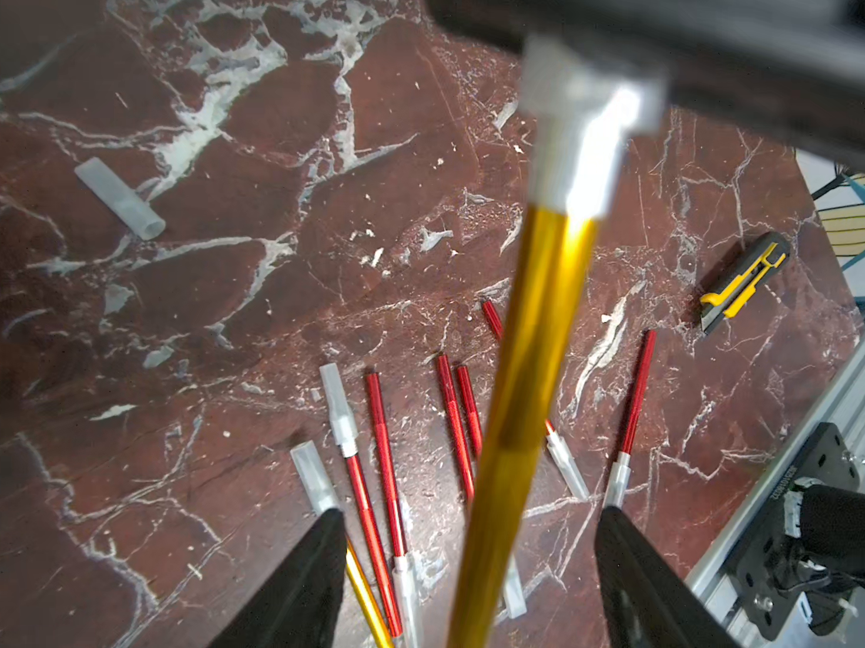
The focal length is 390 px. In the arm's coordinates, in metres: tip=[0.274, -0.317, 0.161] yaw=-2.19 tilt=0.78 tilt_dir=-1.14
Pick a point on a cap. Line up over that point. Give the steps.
Cap: pixel (344, 427)
Where the gripper would land: (360, 443)
Error right in the picture ≈ -0.009 m
Error up in the picture ≈ 0.009 m
Picture right, in the arm's axes = (cos(yaw), sin(yaw)) = (cos(-2.19), sin(-2.19)) = (-0.580, -0.814)
Picture up, in the arm's axes = (-sin(yaw), cos(yaw)) = (0.814, -0.580)
Move = error right × picture right + error up × picture up = -0.009 × (-0.580, -0.814) + 0.009 × (0.814, -0.580) = (0.013, 0.002) m
Target = tip + move = (0.274, -0.317) + (0.013, 0.002) = (0.287, -0.315) m
Distance to move = √(0.013² + 0.002²) = 0.013 m
Lined up before the move (within 0.02 m)? 0.013 < 0.02, so yes
